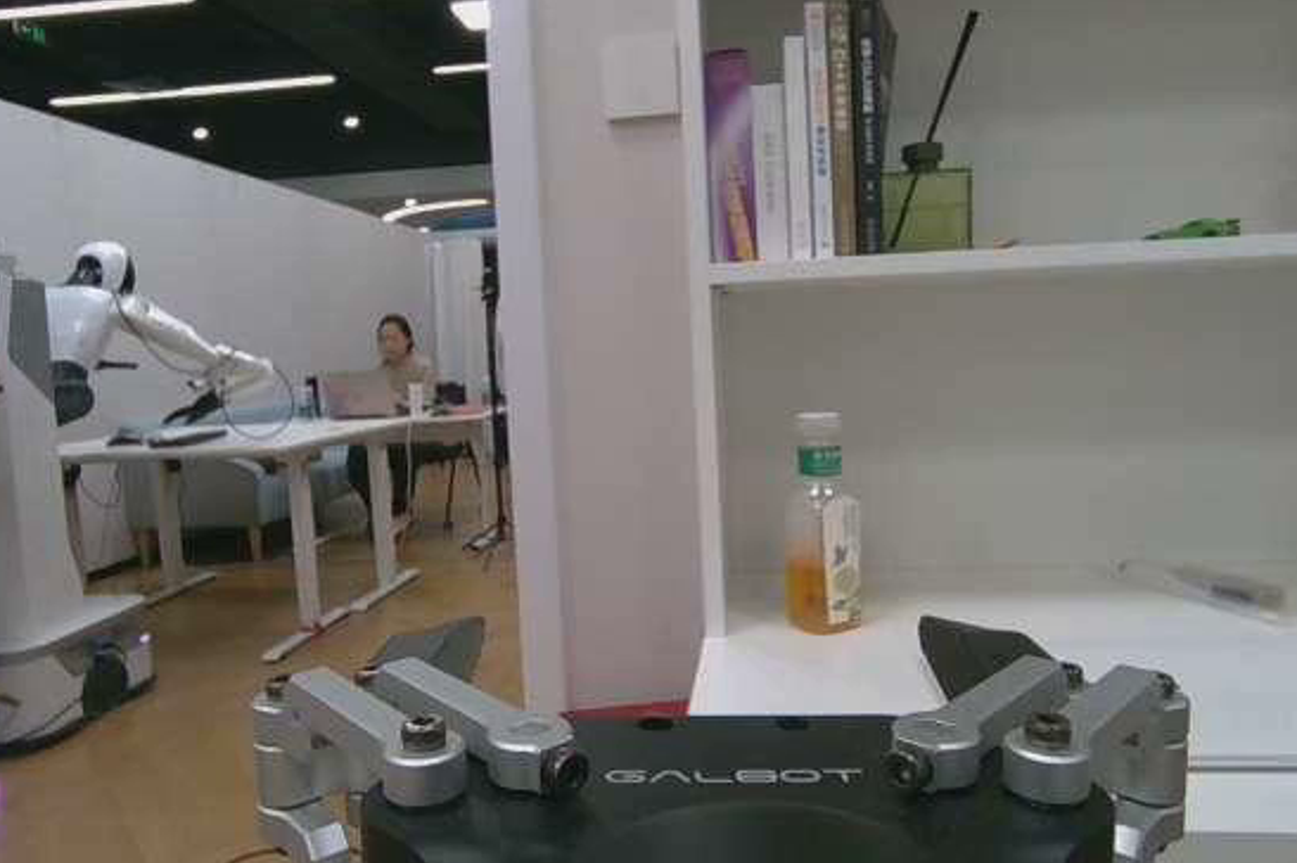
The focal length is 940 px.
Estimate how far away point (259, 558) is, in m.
4.570
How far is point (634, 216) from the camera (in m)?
1.094
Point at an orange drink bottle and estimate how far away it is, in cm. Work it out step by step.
Pixel: (819, 527)
Edge pixels: (823, 413), (823, 631)
Apparent size = 631 - 413 = 218 px
Real size: about 20.2 cm
Depth = focal length * real size / apparent size = 940 * 20.2 / 218 = 87.1 cm
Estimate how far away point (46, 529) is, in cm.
255.5
